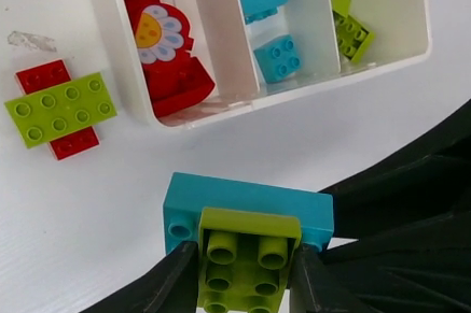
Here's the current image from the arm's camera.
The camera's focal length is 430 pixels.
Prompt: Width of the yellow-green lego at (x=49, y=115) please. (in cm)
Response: 3.1 cm.

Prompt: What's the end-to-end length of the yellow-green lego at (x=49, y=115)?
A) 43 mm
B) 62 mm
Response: B) 62 mm

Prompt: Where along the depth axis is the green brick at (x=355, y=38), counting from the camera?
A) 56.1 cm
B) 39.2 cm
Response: B) 39.2 cm

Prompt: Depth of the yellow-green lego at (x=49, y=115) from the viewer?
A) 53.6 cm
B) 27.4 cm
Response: B) 27.4 cm

